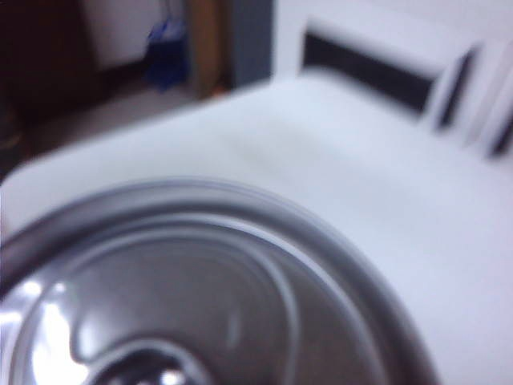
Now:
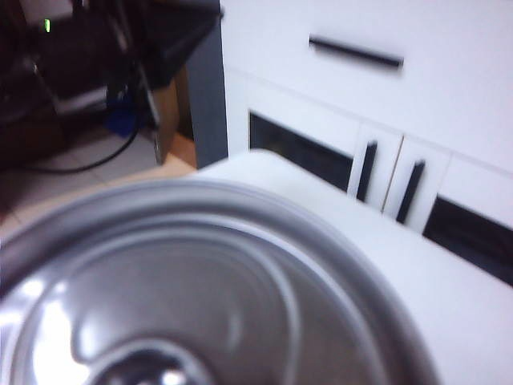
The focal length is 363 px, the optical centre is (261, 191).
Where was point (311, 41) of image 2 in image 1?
out of view
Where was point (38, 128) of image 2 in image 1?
[81, 76]
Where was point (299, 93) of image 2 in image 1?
out of view
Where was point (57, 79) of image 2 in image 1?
out of view
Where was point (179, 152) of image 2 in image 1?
hidden
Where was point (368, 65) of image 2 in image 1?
out of view
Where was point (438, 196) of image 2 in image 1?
out of view
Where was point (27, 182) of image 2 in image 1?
[71, 130]
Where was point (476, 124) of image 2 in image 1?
out of view
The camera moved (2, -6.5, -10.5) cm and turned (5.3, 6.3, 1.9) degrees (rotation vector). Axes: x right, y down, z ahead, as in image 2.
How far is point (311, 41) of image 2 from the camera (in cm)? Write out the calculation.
Match in image 1: out of view, so can't triangulate
Depth by eye: about 55.4 cm
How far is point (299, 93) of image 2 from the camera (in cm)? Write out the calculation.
Match in image 1: out of view, so can't triangulate
Depth by eye: about 63.3 cm
